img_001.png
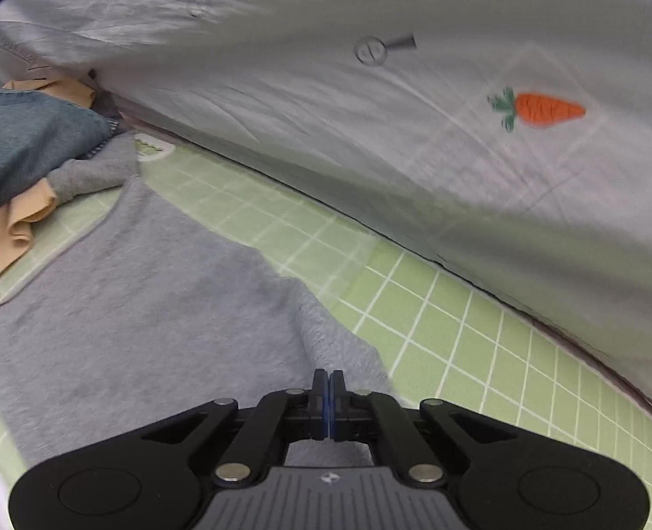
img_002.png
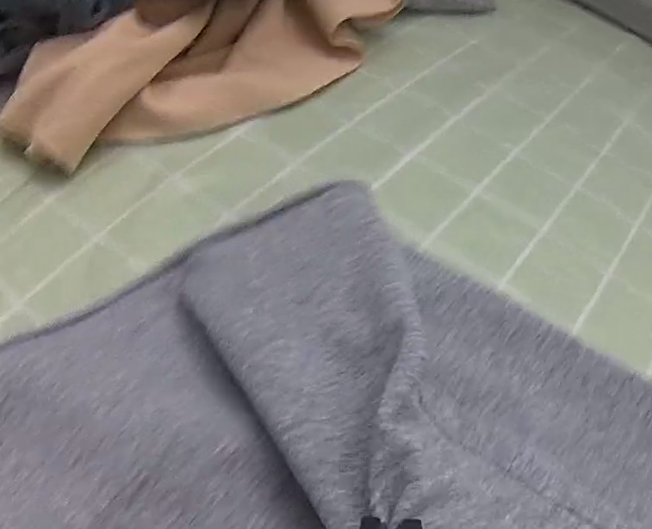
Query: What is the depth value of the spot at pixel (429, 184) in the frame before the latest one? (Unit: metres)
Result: 0.259 m.
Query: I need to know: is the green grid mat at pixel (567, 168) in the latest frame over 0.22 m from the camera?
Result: Yep.
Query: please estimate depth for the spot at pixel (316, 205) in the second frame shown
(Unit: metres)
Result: 0.278 m.
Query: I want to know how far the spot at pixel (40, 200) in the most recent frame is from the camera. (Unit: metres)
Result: 0.291 m.
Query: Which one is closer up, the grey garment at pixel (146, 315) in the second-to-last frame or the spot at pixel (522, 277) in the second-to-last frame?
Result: The grey garment at pixel (146, 315) in the second-to-last frame.
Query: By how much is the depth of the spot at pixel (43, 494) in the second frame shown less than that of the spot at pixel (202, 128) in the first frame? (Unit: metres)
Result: 0.143 m.
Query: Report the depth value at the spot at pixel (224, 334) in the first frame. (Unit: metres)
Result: 0.219 m.
